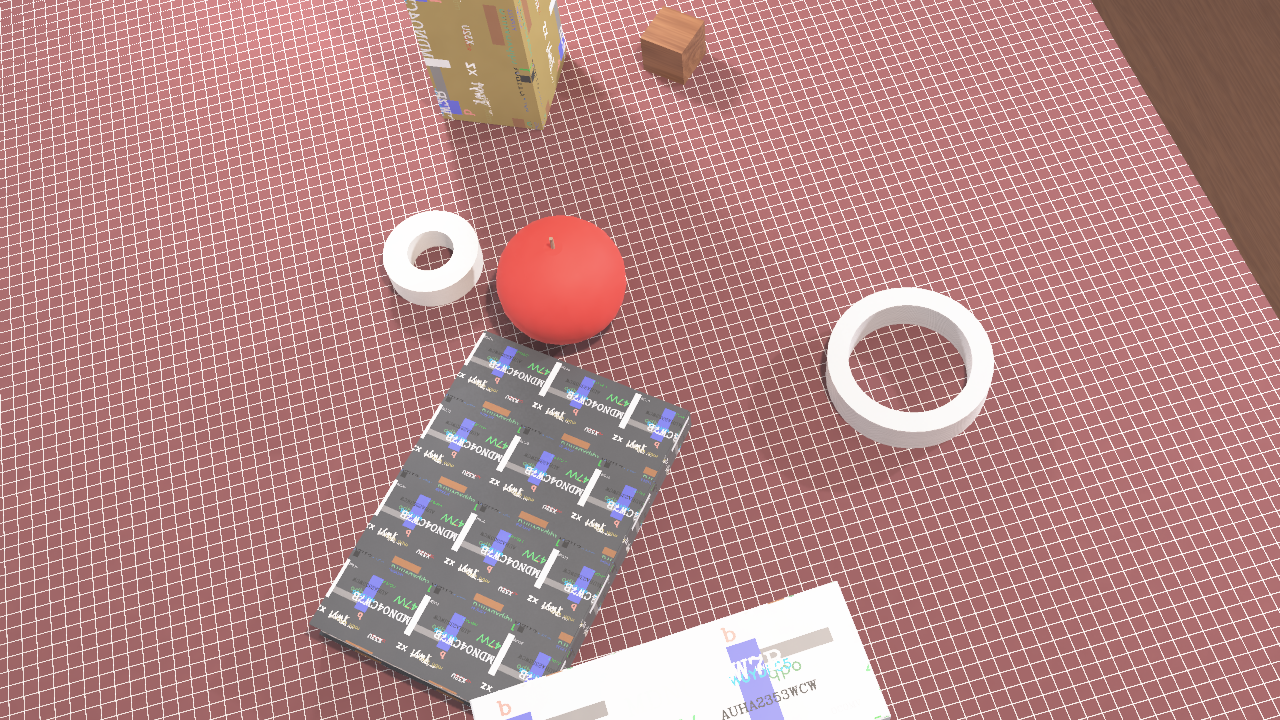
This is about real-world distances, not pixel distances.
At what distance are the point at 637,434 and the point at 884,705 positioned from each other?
0.309 m

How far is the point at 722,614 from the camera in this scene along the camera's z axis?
2.561ft

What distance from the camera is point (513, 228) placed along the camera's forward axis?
924 mm

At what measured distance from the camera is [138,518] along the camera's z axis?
2.759 ft

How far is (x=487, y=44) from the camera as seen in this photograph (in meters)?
0.890

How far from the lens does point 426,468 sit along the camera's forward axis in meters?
0.818

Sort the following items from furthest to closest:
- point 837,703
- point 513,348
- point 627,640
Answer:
1. point 513,348
2. point 627,640
3. point 837,703

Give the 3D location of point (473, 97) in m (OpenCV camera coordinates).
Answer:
(-0.118, -0.187, 0.945)

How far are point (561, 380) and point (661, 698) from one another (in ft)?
1.056

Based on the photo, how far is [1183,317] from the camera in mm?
849

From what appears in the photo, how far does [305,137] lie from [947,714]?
601 mm

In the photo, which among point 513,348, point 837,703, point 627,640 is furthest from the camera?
point 513,348

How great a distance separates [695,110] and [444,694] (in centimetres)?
44.7

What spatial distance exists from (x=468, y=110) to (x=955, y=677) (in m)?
0.514

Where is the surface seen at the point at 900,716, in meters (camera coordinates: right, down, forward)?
(0.146, 0.200, 0.744)

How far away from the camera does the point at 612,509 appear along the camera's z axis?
0.795 meters

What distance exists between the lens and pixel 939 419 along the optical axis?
0.803 metres

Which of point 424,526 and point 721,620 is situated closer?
point 721,620

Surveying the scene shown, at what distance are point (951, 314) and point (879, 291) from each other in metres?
0.047

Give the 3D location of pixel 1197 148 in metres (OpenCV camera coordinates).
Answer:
(0.859, -0.326, 2.046)

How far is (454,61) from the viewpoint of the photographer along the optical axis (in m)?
0.913
